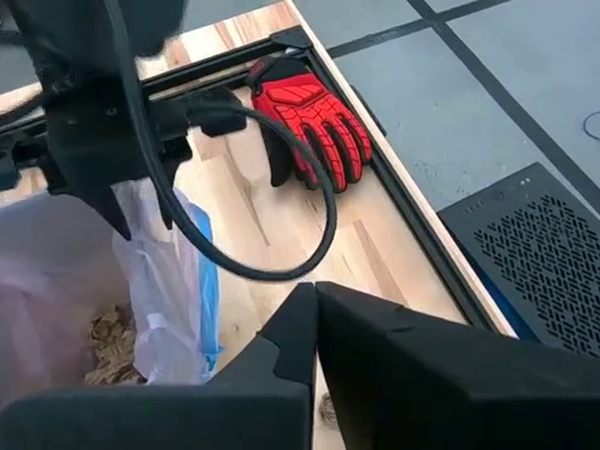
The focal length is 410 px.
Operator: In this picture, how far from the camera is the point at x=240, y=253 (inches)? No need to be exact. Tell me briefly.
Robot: Depth: 22 inches.
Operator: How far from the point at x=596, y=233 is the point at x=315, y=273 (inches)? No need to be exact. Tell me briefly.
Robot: Just about 22 inches.
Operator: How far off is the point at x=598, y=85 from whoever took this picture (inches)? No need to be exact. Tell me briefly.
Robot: Approximately 67 inches.
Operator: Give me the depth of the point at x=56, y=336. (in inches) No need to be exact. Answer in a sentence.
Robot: Its depth is about 17 inches.
